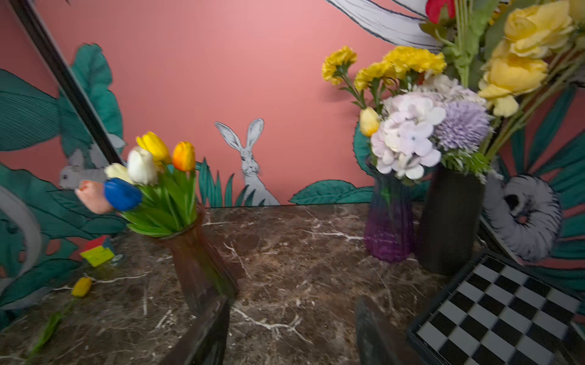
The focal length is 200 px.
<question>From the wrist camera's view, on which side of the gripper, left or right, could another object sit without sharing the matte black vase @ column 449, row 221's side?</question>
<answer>left</answer>
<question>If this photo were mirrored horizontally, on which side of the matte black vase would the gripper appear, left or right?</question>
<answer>right</answer>
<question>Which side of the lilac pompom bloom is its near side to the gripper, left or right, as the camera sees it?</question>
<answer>left</answer>
